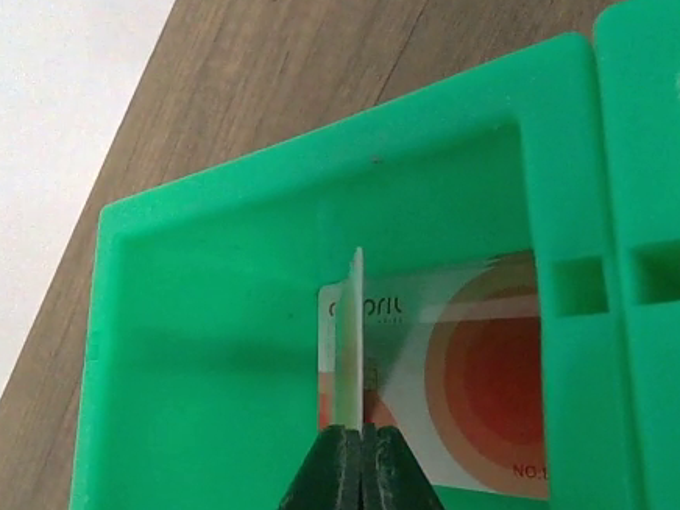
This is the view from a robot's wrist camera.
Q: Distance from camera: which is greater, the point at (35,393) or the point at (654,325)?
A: the point at (35,393)
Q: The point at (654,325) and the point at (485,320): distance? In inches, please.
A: 3.4 inches
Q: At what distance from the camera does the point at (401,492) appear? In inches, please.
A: 2.8 inches
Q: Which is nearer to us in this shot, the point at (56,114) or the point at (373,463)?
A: the point at (373,463)
